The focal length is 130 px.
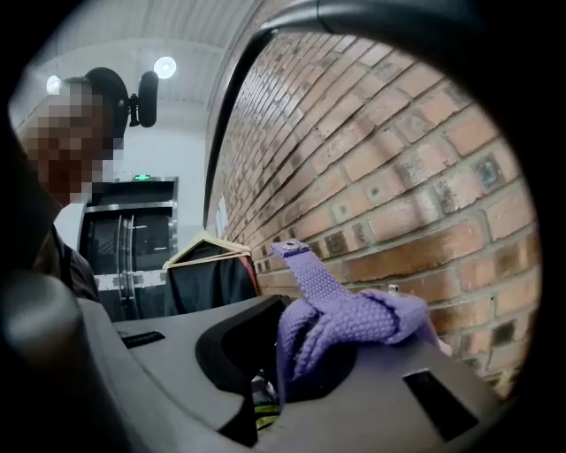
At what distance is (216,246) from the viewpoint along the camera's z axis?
2.169 ft

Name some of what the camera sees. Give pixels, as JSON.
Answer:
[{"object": "wooden hanger", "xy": [204, 237]}]

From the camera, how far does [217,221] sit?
1343 mm

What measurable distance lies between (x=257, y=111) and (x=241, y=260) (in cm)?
76.4

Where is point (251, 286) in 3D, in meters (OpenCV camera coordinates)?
(-0.143, 0.283, 0.583)

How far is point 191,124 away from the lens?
2.931 m

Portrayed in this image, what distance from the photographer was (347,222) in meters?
0.262

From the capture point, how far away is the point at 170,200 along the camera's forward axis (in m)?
2.155

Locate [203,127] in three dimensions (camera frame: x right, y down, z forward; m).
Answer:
(-2.330, -2.913, 3.105)

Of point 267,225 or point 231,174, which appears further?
point 231,174

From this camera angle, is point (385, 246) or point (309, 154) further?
point (309, 154)

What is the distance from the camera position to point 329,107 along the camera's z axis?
0.844 feet

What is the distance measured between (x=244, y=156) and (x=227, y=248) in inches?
20.25

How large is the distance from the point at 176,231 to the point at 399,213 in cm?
283.1

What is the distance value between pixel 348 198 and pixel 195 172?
3.342 m

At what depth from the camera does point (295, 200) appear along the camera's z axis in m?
0.385

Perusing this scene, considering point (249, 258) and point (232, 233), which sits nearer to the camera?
point (249, 258)

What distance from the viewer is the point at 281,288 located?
0.471 m
